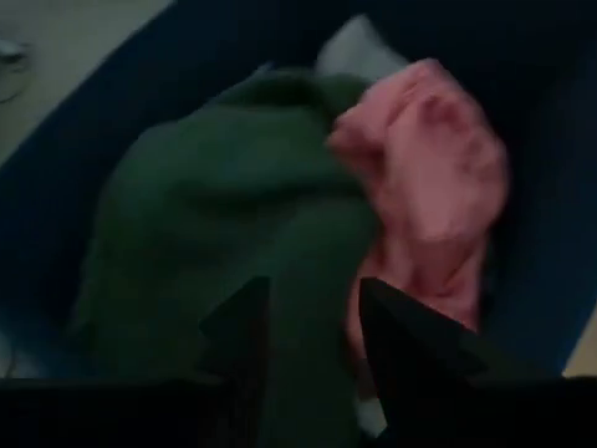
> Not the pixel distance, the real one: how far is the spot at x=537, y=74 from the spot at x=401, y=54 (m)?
About 0.114 m apart.
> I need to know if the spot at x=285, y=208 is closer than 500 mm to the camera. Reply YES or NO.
YES
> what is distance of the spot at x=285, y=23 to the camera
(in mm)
Its depth is about 369 mm.
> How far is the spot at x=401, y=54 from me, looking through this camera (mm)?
Estimated at 376 mm.
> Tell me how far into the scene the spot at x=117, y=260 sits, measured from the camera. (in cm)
Maybe 24.2 cm.
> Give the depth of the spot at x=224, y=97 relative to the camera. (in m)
I'd estimate 0.296 m.
